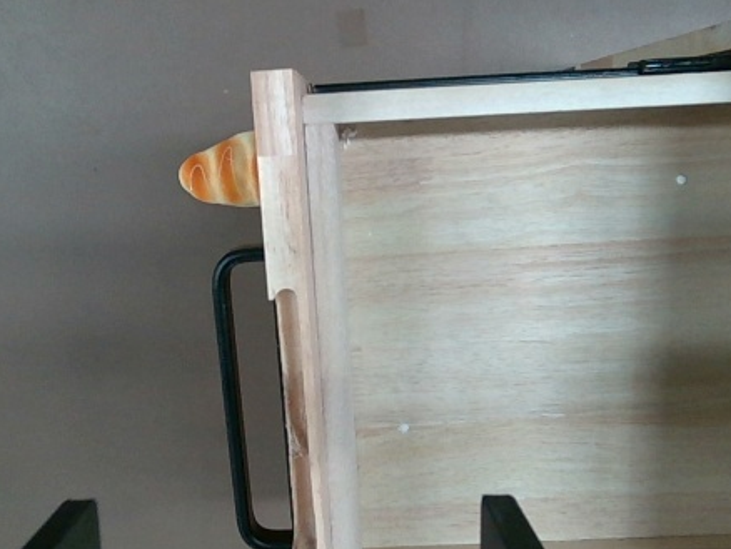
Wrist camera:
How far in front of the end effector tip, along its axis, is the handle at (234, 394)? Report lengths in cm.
Looks like 16.5 cm.
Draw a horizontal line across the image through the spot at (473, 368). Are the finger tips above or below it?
In the image, the finger tips are below the spot at (473, 368).
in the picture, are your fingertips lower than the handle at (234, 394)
Yes.
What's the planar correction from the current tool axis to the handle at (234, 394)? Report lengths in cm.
Go 3.8 cm to the left and 3.9 cm down.
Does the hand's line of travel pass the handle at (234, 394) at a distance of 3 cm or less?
No.
